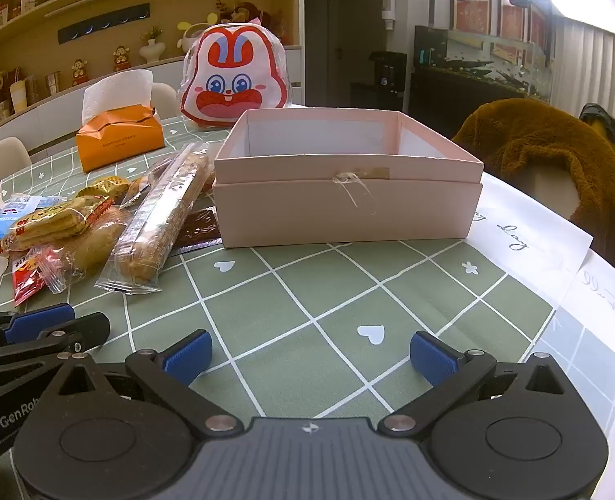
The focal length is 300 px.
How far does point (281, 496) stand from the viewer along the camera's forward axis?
0.118 feet

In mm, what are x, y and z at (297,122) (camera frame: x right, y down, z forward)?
(-13, -160, 358)

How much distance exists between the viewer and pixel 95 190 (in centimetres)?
24.9

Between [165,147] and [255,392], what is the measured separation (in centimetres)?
45.6

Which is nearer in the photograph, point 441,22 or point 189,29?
point 189,29

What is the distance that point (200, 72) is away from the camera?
46.6cm

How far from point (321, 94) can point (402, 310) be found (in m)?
3.160

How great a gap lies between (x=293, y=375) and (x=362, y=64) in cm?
281.9

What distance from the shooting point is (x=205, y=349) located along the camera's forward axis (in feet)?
0.404

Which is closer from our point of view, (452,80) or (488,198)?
(488,198)

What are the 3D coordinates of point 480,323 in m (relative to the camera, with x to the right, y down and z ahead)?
(0.107, 0.044, 0.161)

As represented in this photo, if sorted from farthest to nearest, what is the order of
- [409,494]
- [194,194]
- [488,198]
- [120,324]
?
1. [488,198]
2. [194,194]
3. [120,324]
4. [409,494]

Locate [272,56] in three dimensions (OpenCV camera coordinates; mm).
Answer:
(-65, -360, 479)

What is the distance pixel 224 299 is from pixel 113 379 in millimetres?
112

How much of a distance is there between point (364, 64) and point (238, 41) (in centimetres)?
233.1

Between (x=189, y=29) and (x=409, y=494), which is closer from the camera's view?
(x=409, y=494)

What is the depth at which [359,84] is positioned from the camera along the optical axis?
2.138 metres

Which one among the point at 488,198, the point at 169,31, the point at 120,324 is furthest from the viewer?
the point at 169,31

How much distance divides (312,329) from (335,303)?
0.078 feet

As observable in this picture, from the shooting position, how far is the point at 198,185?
0.806 ft

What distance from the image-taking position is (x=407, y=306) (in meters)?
0.174

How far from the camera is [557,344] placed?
0.141 metres

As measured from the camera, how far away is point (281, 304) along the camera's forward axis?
177 mm
